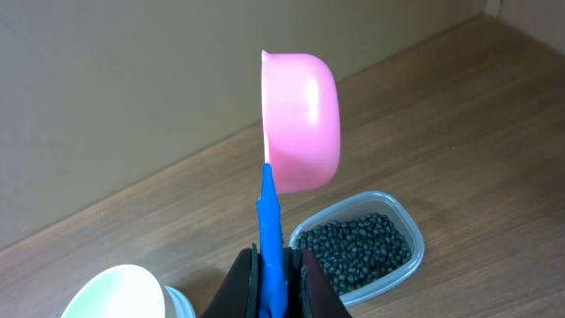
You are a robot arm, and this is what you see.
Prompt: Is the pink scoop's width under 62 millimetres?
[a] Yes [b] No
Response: [a]

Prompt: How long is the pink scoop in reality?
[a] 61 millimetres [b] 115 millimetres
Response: [a]

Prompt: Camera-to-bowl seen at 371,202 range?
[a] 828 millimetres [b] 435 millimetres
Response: [b]

